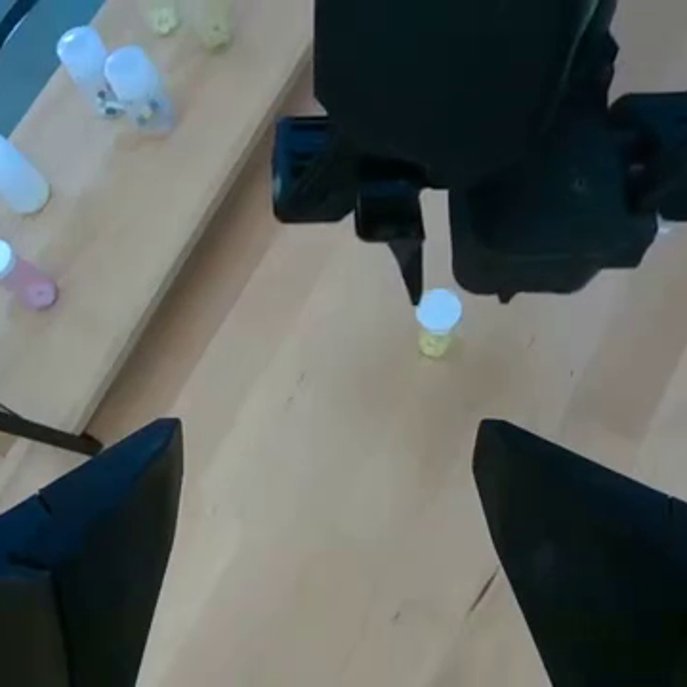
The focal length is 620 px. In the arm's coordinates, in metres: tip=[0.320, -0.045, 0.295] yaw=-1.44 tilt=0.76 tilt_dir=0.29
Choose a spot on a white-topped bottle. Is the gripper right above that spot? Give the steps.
White-topped bottle: pixel (0, 266)
Where the gripper would land: (362, 565)
Error right in the picture ≈ -0.214 m
Error up in the picture ≈ 0.176 m
Picture right, in the arm's axes = (cos(yaw), sin(yaw)) = (cos(-1.44), sin(-1.44)) = (0.130, -0.991)
Picture up, in the arm's axes = (-sin(yaw), cos(yaw)) = (0.991, 0.130)
Move = error right × picture right + error up × picture up = -0.214 × (0.130, -0.991) + 0.176 × (0.991, 0.130) = (0.147, 0.235) m
New position = tip + move = (0.320, -0.045) + (0.147, 0.235) = (0.467, 0.190) m
Distance to move = √(0.147² + 0.235²) = 0.277 m
Lined up (within 0.02 m)? 0.277 ≥ 0.02, so no
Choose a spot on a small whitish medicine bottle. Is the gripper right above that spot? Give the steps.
Small whitish medicine bottle: pixel (0, 165)
Where the gripper would land: (362, 565)
Error right in the picture ≈ -0.234 m
Error up in the picture ≈ 0.264 m
Picture right, in the arm's axes = (cos(yaw), sin(yaw)) = (cos(-1.44), sin(-1.44)) = (0.130, -0.991)
Picture up, in the arm's axes = (-sin(yaw), cos(yaw)) = (0.991, 0.130)
Move = error right × picture right + error up × picture up = -0.234 × (0.130, -0.991) + 0.264 × (0.991, 0.130) = (0.231, 0.266) m
New position = tip + move = (0.320, -0.045) + (0.231, 0.266) = (0.551, 0.221) m
Distance to move = √(0.231² + 0.266²) = 0.352 m
Lined up (within 0.02 m)? 0.352 ≥ 0.02, so no
